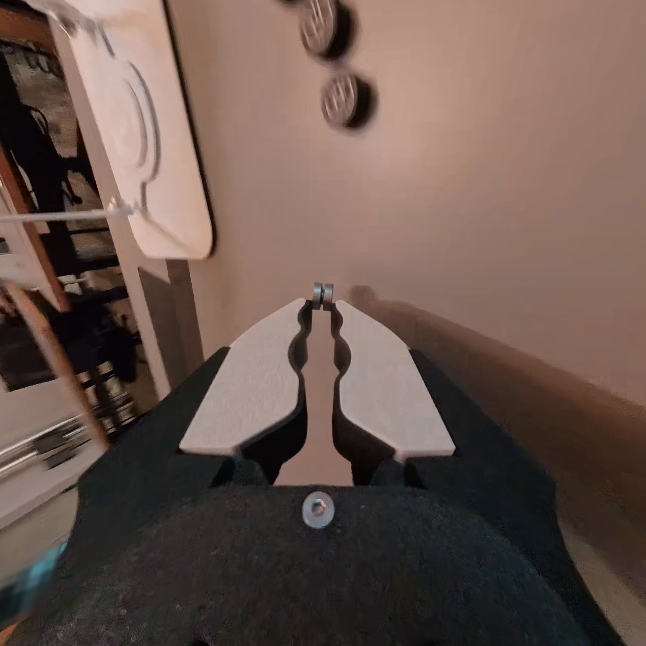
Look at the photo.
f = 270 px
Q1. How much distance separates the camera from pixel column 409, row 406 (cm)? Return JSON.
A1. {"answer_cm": 7.4}

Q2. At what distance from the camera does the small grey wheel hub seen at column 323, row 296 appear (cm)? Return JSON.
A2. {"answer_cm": 13.6}

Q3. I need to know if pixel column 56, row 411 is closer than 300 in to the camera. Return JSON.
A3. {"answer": true}

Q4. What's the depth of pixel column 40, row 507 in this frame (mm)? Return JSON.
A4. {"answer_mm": 3715}

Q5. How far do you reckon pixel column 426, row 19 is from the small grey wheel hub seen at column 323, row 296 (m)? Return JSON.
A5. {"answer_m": 0.110}

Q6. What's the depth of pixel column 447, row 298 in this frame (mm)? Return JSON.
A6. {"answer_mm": 127}

